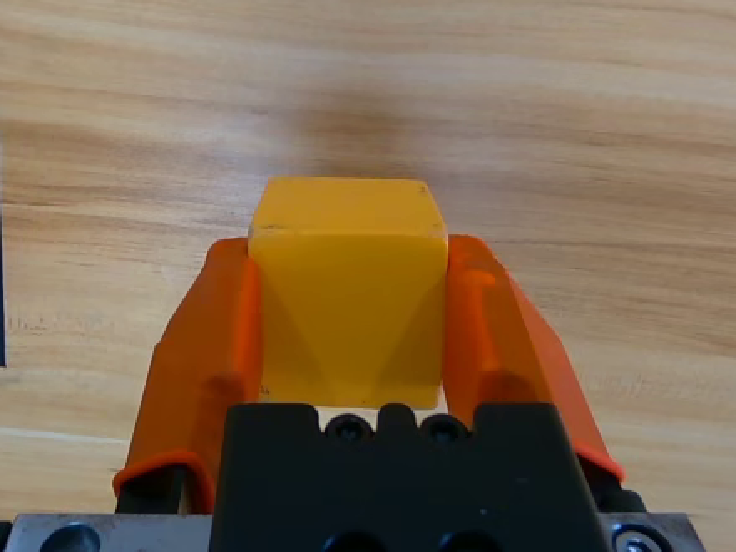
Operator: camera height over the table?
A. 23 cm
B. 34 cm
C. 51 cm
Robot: A
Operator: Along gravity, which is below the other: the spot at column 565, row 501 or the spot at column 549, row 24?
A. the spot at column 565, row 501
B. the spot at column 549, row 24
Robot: B
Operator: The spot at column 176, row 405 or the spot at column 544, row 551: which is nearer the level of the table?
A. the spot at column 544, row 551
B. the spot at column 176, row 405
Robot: B
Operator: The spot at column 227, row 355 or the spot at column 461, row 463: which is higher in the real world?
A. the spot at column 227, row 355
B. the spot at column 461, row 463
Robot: B
